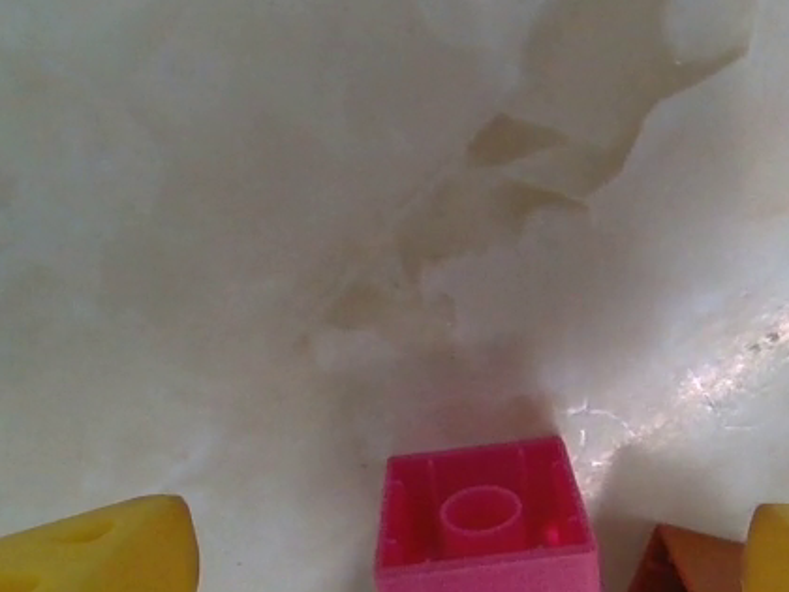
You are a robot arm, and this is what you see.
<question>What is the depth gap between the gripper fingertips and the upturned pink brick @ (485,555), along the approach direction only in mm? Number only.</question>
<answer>6</answer>
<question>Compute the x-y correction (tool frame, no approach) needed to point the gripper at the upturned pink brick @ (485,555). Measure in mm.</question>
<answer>right: 2 / down: 9</answer>
